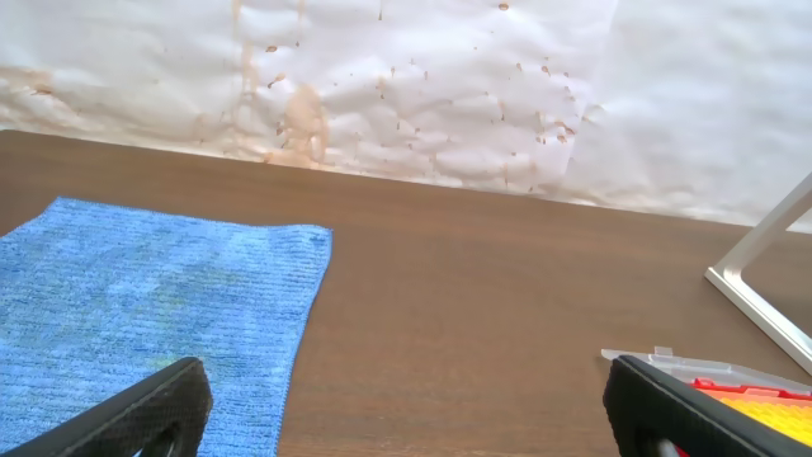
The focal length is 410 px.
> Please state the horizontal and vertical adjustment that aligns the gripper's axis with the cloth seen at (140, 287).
9.1 inches left, 4.9 inches down
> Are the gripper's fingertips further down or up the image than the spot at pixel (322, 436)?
up
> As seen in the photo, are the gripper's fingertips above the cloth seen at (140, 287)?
no
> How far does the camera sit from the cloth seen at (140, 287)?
approximately 13.6 inches
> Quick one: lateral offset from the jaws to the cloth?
9.1 inches left
